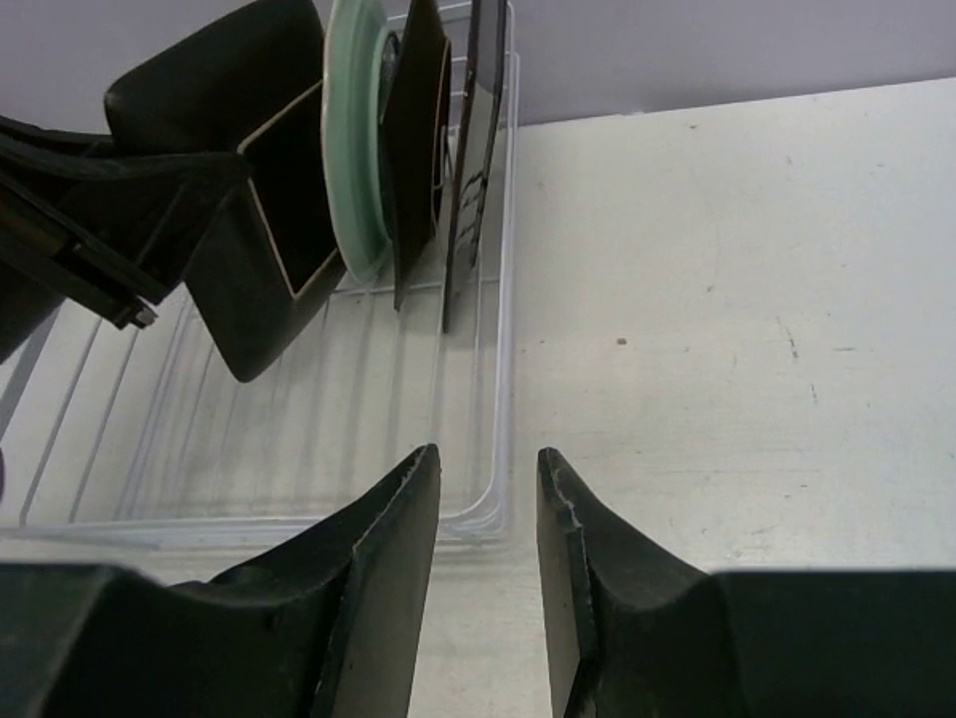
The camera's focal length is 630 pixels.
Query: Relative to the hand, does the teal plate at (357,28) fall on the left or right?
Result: left
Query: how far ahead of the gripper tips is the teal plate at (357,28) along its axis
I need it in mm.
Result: 306
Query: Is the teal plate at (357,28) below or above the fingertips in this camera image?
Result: above
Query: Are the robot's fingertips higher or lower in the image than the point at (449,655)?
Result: higher
